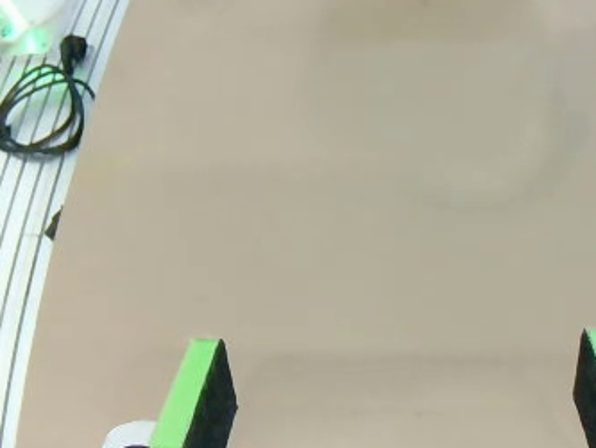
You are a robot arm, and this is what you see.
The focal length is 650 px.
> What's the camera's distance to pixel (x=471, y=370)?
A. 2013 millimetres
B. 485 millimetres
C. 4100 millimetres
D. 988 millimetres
B. 485 millimetres
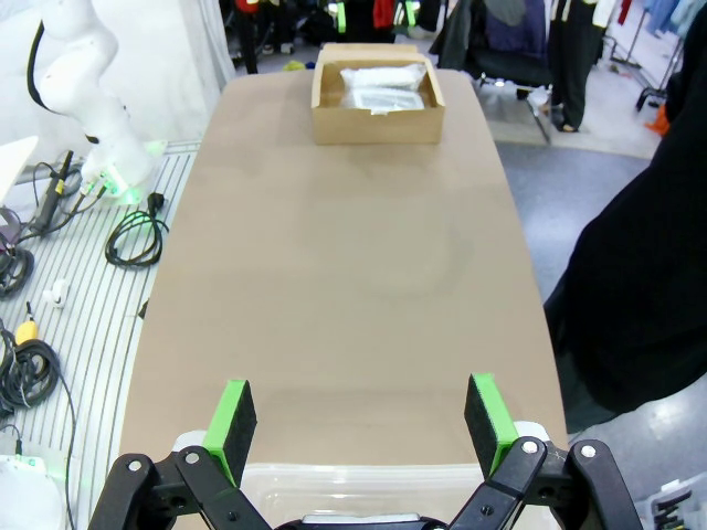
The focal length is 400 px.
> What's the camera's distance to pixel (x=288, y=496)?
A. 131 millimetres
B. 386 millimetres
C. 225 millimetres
B. 386 millimetres
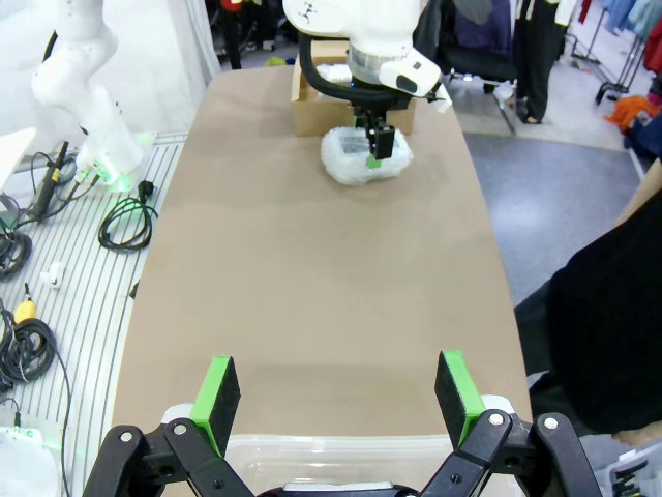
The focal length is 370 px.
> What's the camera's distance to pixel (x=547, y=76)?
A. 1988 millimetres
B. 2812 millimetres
A. 1988 millimetres
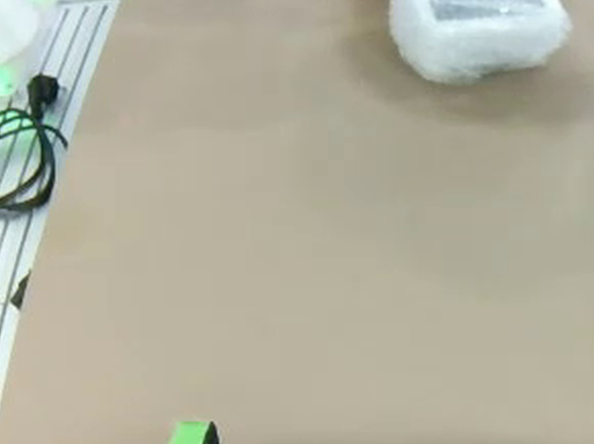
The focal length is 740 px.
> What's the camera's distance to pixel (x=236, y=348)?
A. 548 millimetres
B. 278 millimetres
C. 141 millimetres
A. 548 millimetres
